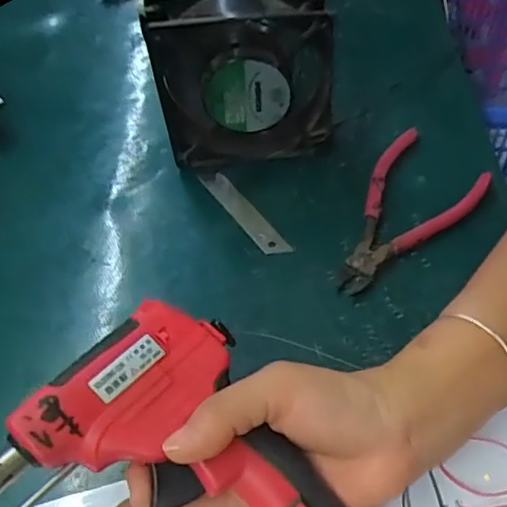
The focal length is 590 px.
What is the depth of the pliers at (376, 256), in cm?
43.4
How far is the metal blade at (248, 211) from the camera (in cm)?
44.1
